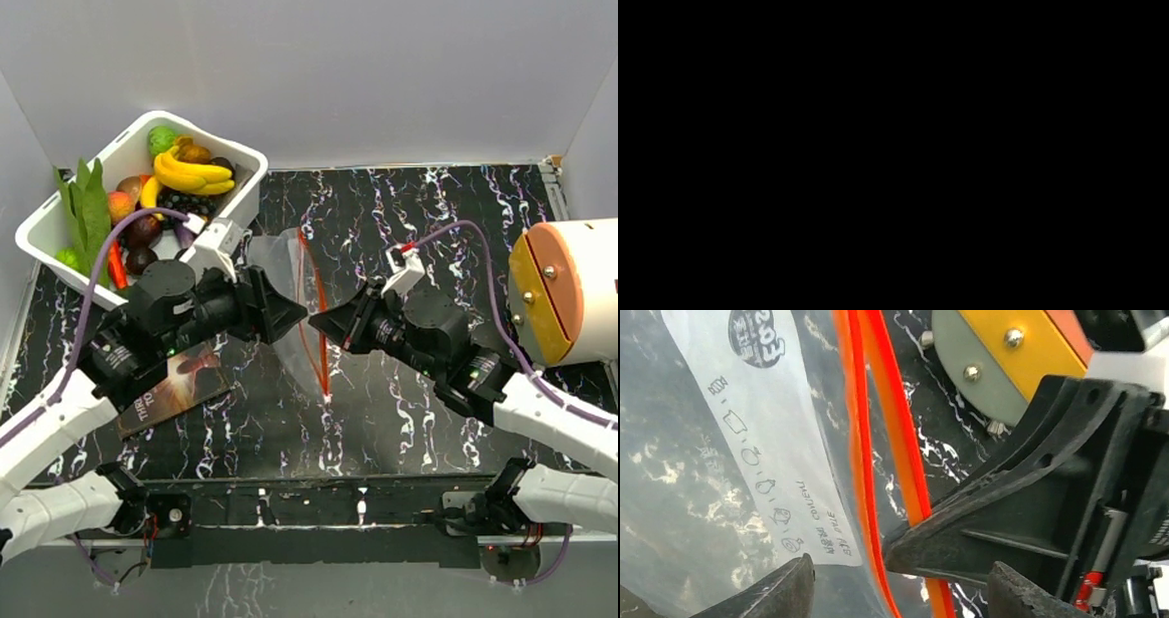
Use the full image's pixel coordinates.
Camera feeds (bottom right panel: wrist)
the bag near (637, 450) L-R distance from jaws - Left by 229 mm.
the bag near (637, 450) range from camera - 371 mm.
